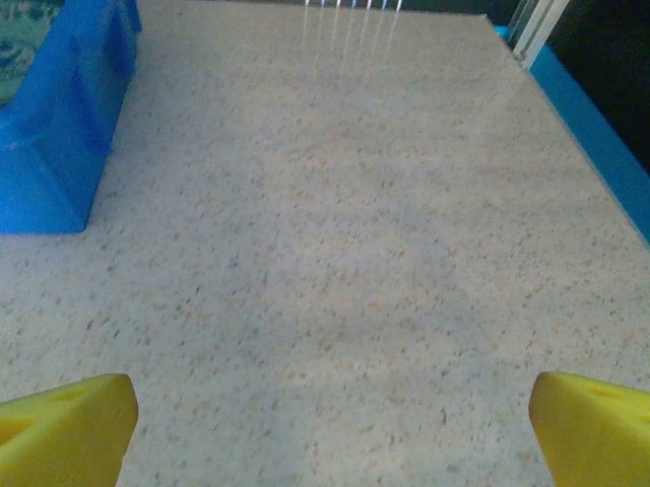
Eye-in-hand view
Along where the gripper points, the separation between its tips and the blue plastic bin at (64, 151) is 14.6 cm.
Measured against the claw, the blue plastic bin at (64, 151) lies left.
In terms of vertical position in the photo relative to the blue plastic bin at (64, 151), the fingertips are further down.
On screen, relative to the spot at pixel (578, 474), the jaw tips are higher.
